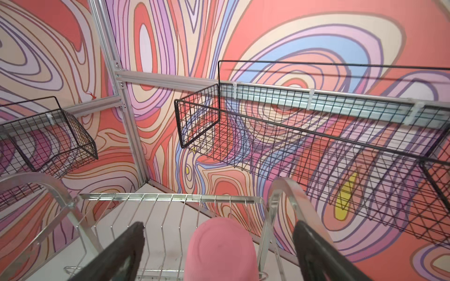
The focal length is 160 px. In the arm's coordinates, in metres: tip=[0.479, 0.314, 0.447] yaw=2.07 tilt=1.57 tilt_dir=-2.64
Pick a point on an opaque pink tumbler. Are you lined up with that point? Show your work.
Opaque pink tumbler: at (221, 258)
Going straight down, the gripper lands at: (214, 278)
Offset right in the picture ~ 0.005 m
Offset up in the picture ~ 0.012 m
Picture right, in the arm's axes = (cos(yaw), sin(yaw)) = (cos(2.07), sin(2.07)) = (-0.479, 0.878)
Picture up, in the arm's axes = (-sin(yaw), cos(yaw)) = (-0.878, -0.479)
Move = offset right * picture right + offset up * picture up = 0.005 * (-0.479, 0.878) + 0.012 * (-0.878, -0.479) = (-0.013, -0.001) m
Goal = tip + move = (0.479, 0.314) + (-0.013, -0.001) = (0.466, 0.313) m
Length of the move = sqrt((-0.013)**2 + (-0.001)**2) = 0.013 m
Lined up (within 0.02 m)? 0.013 < 0.02, so yes
